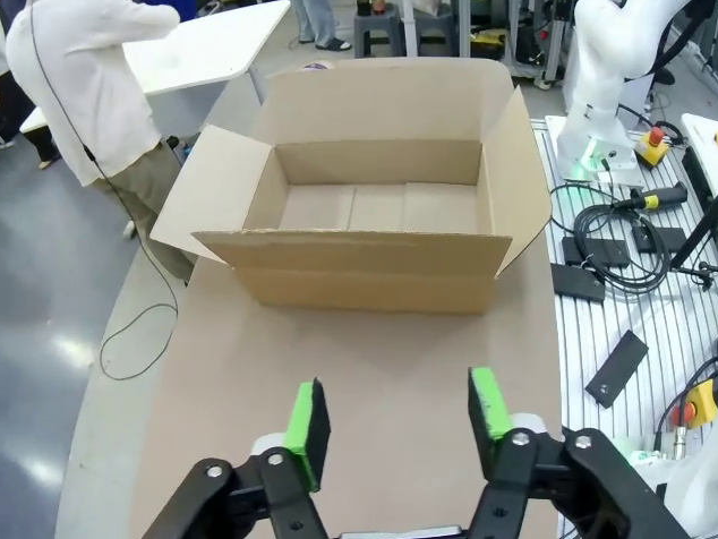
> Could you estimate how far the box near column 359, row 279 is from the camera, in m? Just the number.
0.498
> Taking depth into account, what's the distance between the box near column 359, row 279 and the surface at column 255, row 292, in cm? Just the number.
17.6
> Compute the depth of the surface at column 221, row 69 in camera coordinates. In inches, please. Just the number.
42.6
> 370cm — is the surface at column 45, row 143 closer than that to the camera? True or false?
true
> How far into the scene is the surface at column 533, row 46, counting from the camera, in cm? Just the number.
226.2
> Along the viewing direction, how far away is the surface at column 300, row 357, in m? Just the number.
0.575
